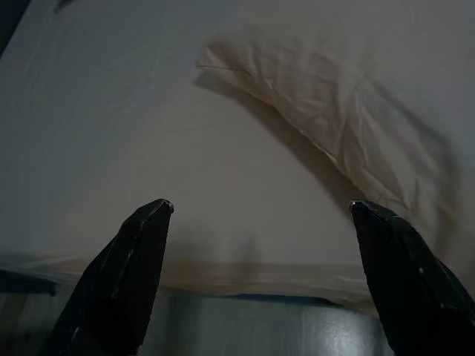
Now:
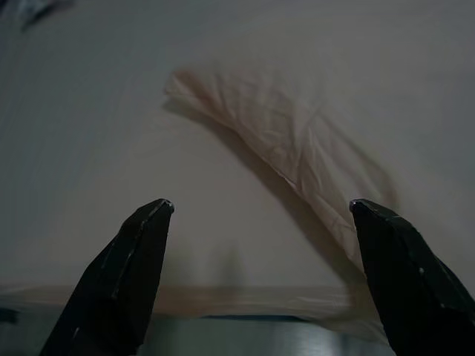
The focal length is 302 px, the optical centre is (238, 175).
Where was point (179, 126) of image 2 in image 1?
[210, 101]
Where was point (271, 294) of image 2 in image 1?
[306, 273]
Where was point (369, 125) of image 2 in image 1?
[426, 90]
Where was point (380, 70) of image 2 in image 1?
[438, 29]
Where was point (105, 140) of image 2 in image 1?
[137, 116]
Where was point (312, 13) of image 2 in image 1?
out of view
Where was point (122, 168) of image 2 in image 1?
[153, 144]
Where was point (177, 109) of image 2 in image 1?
[208, 84]
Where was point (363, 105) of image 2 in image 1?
[418, 68]
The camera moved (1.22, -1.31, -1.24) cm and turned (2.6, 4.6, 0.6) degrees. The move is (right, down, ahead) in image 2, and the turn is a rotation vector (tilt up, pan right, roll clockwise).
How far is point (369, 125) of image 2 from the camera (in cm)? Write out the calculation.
Match in image 1: (426, 90)
Lens distortion: small
With the camera's turn undone = (426, 90) rotated by (-2.6, -4.6, -0.6) degrees = (391, 106)
Shift in x = 391 − 369 = 22 px
Pixels from centre = 391 − 238 = 153 px
Depth = (focal length × move right − pixels from centre × move ahead) / shift = (302 × 1.22 − 153 × (-1.24)) / 22 = (368.44 − (-189.72)) / 22 = 558.16 / 22 = 25.4 cm
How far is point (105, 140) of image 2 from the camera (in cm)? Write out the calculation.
Match in image 1: (137, 116)
Lens distortion: small
With the camera's turn undone = (137, 116) rotated by (-2.6, -4.6, -0.6) degrees = (110, 130)
Shift in y = 130 − 140 = -10 px
Pixels from centre = 130 − 175 = -45 px
Depth = (focal length × move down − pixels from centre × move ahead) / shift = (302 × (-1.31) − (-45) × (-1.24)) / (-10) = (-395.62 − 55.8) / (-10) = -451.42 / (-10) = 45.1 cm
